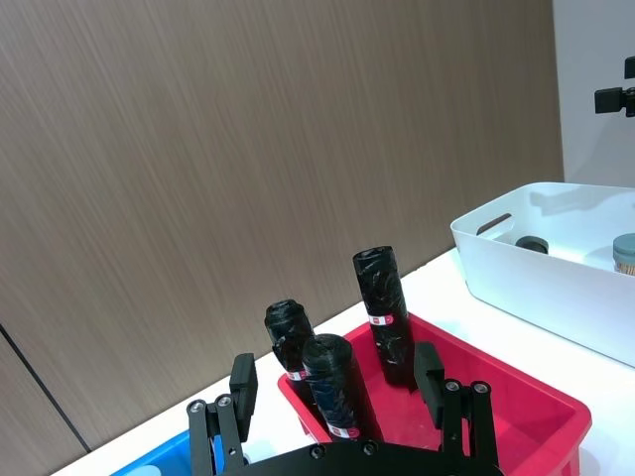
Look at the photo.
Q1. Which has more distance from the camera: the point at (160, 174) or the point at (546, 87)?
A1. the point at (546, 87)

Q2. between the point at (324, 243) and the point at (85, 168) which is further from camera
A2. the point at (324, 243)

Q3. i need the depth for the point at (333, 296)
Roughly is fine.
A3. 650 mm

